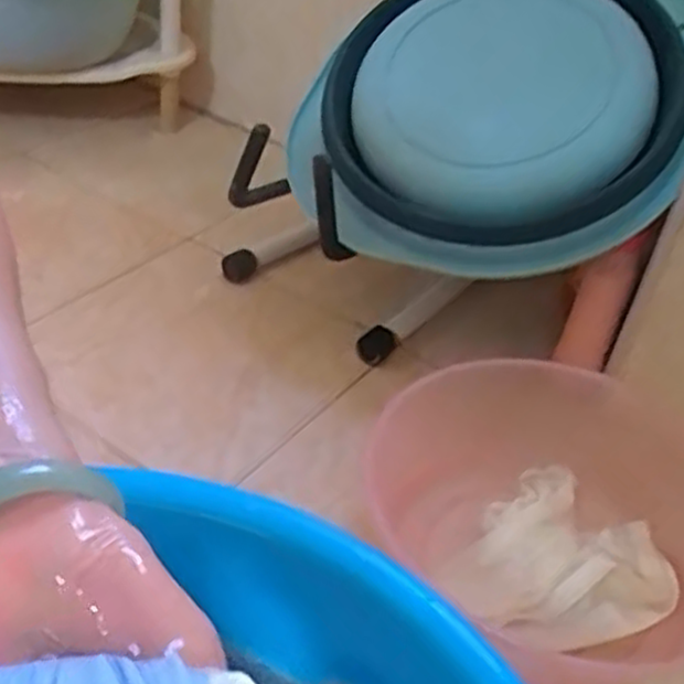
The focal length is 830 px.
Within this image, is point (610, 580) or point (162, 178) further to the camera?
point (162, 178)

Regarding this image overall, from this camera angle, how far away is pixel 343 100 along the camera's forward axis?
80.8cm

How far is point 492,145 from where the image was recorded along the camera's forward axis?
800mm

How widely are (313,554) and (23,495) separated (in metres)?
0.227

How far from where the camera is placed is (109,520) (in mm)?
253

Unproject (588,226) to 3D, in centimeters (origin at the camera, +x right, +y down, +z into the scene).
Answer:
(21.9, -10.2, 74.1)

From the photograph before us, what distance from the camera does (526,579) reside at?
63.1cm

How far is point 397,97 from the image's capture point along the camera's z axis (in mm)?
825

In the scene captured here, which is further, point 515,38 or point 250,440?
point 515,38

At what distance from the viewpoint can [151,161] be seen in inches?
43.98

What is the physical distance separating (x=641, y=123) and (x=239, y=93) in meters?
0.661

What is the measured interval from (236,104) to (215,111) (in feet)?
0.125

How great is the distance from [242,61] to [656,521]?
2.765 ft

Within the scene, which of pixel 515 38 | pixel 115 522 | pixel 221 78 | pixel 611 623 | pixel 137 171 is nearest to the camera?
pixel 115 522

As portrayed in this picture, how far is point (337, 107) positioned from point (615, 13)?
0.271m

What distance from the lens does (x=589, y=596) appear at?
62.1 centimetres

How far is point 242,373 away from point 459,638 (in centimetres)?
40.1

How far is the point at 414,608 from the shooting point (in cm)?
42.9

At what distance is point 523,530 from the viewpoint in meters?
0.656

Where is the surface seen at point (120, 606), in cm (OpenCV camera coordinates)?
(-6.4, 7.6, 23.9)

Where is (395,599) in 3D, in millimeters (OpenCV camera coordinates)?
(28, 134, 431)

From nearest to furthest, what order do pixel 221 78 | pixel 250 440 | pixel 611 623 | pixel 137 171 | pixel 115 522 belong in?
pixel 115 522 → pixel 611 623 → pixel 250 440 → pixel 137 171 → pixel 221 78
